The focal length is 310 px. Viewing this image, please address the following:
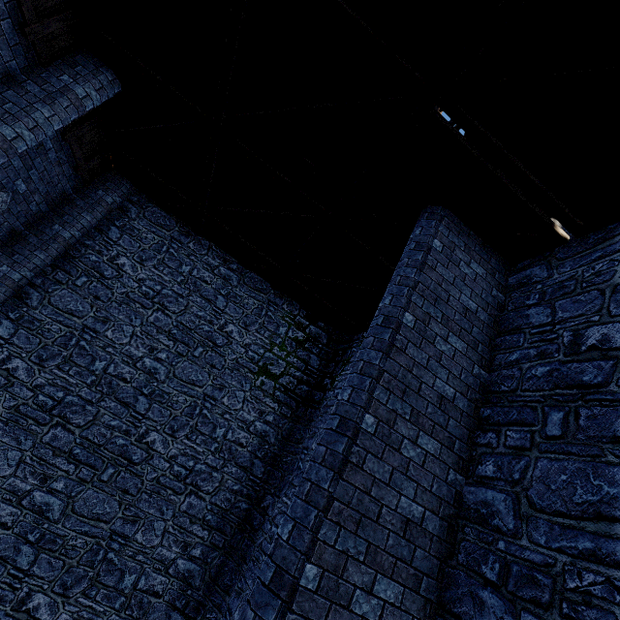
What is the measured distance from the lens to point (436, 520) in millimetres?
3521

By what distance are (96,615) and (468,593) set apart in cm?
790

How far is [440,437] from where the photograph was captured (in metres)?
3.87

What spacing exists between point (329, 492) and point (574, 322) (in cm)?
362

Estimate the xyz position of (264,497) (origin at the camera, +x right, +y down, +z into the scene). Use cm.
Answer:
(-118, 493, 815)

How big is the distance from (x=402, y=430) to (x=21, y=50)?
8.41 meters

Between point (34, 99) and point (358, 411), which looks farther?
point (34, 99)

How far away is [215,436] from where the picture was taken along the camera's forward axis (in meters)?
8.43

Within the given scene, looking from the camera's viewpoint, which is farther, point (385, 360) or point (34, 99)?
point (34, 99)

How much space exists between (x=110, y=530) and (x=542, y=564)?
8.31 metres

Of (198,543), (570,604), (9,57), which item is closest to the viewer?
(570,604)

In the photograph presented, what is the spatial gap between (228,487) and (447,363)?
22.6 ft

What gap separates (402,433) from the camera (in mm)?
3666

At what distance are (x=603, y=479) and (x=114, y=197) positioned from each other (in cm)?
1126

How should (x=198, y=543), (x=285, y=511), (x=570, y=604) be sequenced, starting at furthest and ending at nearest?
(x=198, y=543) > (x=285, y=511) > (x=570, y=604)

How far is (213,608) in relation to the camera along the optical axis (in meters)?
6.99

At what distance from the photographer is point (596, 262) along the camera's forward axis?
4.14 m

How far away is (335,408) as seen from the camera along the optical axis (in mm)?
3748

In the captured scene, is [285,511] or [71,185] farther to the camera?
[71,185]

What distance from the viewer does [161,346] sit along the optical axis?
8516 millimetres

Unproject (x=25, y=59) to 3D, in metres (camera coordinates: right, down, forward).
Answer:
(-4.89, -4.31, 5.33)

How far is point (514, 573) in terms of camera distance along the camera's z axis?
2.87 metres

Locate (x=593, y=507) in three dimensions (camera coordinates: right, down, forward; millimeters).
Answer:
(2460, 1712, 2691)
